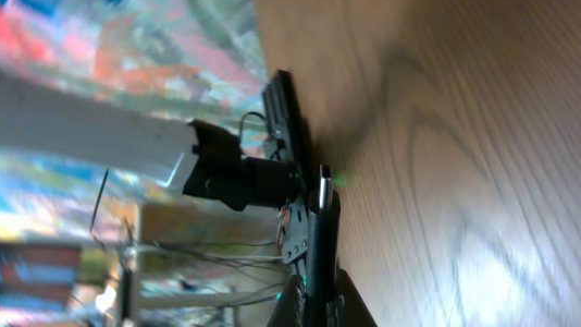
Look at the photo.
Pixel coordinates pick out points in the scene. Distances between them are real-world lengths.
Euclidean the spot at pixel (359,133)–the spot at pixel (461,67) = 5.4 inches
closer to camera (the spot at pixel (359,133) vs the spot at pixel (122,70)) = the spot at pixel (359,133)
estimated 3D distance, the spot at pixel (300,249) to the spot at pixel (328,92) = 8.2 inches
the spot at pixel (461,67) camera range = 12.0 inches
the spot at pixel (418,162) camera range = 13.0 inches
